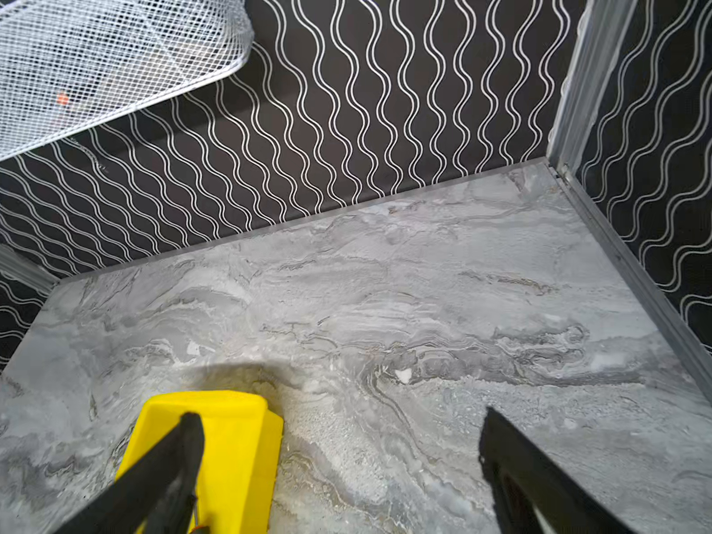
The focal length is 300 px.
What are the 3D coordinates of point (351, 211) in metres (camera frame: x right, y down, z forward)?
(-0.010, -0.103, 0.586)

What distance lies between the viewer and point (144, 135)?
1.635 ft

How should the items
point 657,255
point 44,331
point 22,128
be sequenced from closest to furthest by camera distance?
point 22,128 < point 657,255 < point 44,331

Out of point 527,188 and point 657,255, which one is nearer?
point 657,255

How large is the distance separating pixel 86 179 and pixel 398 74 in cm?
60.1

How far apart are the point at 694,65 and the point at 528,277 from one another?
10.22 inches

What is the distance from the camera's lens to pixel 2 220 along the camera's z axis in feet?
2.002

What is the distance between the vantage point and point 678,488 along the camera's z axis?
28.9cm

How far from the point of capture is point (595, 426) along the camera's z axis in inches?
12.81

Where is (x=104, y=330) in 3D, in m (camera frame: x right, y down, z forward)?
(-0.500, 0.118, 0.578)

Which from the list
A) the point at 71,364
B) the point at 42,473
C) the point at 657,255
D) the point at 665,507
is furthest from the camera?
the point at 71,364

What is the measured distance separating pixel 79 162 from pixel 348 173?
496mm

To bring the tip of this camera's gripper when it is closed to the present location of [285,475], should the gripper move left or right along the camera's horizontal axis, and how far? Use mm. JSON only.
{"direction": "left", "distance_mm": 82}

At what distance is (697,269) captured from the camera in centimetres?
36.4

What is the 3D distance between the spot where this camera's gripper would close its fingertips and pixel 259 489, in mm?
309

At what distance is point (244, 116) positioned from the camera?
0.484m

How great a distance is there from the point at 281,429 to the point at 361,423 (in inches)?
4.07

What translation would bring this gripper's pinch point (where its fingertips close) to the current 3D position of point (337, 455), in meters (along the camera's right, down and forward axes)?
(-0.018, 0.166, 0.271)

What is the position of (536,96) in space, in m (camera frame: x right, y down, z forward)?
(0.287, -0.255, 0.482)

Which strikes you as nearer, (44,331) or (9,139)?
(9,139)

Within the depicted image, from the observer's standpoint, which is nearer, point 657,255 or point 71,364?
point 657,255

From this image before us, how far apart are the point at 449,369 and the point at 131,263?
27.94 inches

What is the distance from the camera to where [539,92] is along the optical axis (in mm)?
478

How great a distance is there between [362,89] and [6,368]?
2.849 feet

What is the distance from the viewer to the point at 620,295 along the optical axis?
38.6cm

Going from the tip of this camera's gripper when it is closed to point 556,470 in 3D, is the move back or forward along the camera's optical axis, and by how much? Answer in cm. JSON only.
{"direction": "back", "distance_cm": 2.3}

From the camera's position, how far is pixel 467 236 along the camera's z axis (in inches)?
19.21
